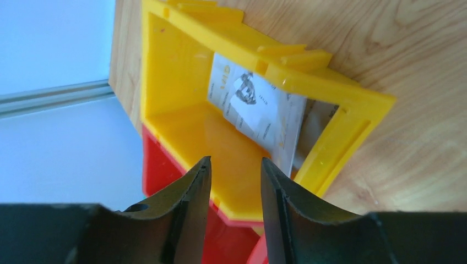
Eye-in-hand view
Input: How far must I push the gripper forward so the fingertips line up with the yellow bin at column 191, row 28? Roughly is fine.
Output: Approx. 65 millimetres.
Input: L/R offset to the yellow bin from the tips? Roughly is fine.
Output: 28 millimetres to the left.
